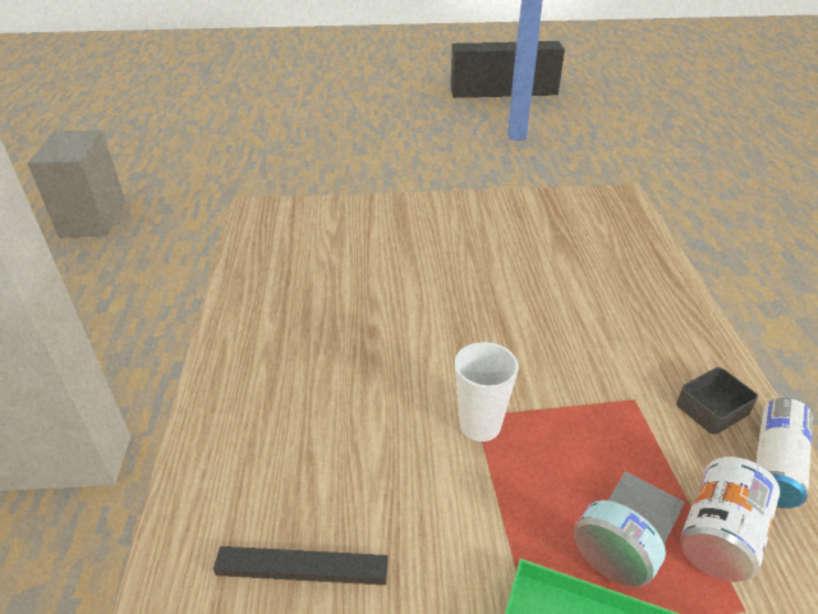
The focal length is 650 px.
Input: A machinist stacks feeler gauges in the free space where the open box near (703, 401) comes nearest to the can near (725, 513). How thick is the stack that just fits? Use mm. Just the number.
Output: 87
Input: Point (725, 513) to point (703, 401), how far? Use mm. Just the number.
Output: 237
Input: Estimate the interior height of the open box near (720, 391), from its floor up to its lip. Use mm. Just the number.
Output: 29
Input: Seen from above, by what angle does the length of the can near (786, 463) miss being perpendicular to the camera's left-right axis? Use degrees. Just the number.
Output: 28
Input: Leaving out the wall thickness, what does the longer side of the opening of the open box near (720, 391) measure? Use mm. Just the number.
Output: 72
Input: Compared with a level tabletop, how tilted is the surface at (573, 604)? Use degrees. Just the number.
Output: 0
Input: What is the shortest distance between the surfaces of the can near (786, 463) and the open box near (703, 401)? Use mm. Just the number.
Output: 11
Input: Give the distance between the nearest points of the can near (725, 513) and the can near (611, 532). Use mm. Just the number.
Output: 33
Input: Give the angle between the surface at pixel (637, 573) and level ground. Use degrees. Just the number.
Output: 90
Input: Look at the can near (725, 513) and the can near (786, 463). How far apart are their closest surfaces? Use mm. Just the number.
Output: 12
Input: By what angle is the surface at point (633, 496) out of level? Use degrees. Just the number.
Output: 0
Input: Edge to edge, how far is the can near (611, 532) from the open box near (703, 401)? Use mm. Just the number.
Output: 224
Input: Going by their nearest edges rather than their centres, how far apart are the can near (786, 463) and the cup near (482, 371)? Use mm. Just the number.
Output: 285
